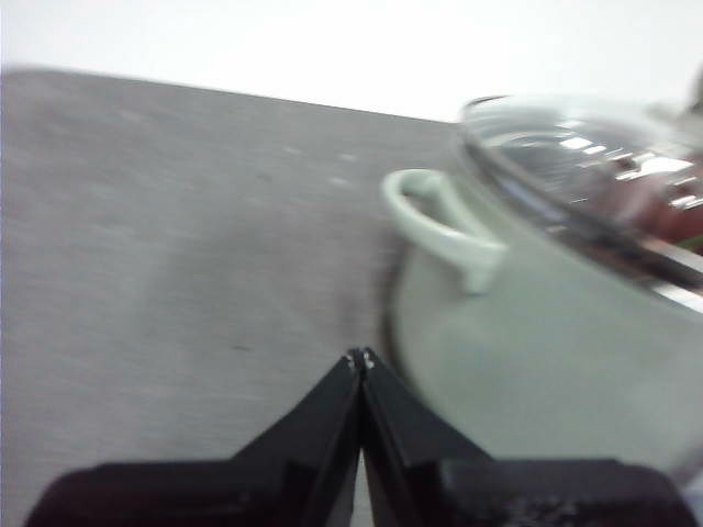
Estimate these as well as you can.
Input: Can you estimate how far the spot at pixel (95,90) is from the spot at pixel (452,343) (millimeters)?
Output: about 591 millimeters
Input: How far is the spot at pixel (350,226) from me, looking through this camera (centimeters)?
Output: about 44.0 centimeters
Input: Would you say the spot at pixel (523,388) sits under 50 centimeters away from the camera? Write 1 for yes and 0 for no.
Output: 1
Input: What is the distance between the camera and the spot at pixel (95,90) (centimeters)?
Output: about 61.9 centimeters
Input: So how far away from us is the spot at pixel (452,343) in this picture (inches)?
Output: about 9.1 inches
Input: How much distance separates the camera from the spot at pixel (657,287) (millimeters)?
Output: about 165 millimeters
